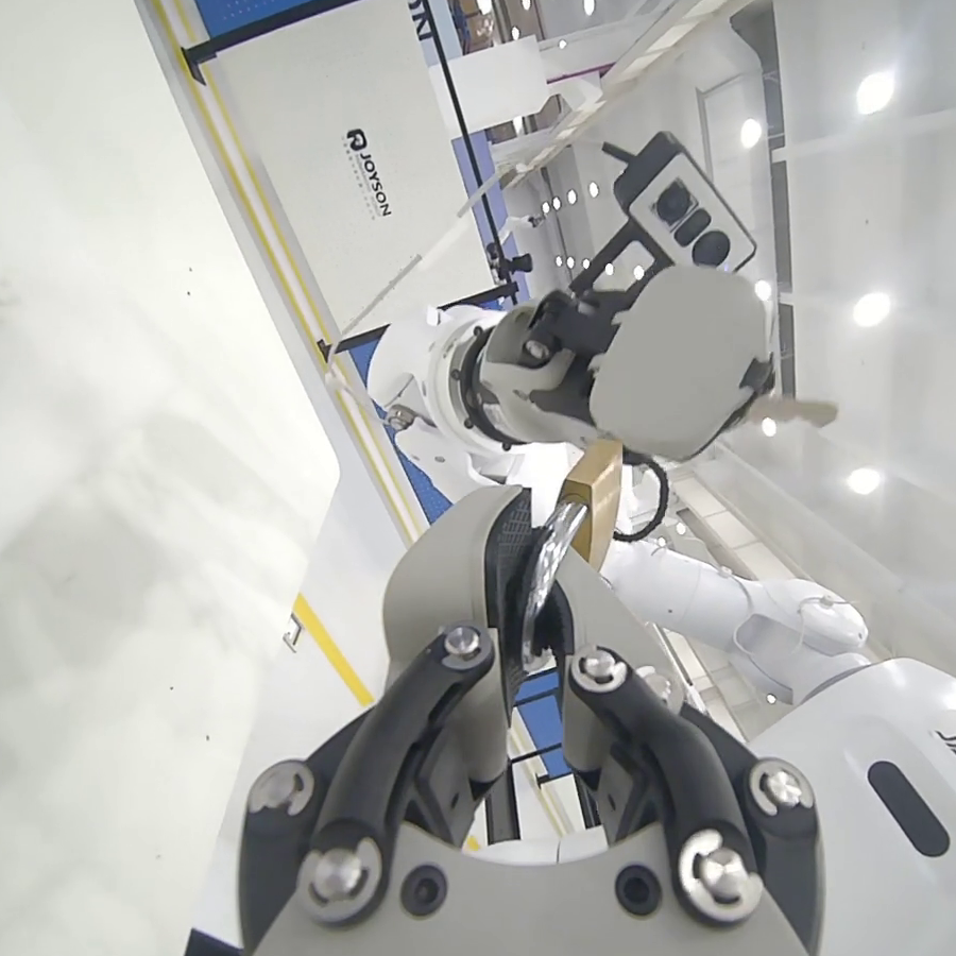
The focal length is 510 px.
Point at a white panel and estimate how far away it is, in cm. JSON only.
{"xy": [351, 191], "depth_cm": 260.4}
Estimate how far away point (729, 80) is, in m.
7.706
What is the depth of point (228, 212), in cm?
226.1
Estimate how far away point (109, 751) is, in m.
0.238
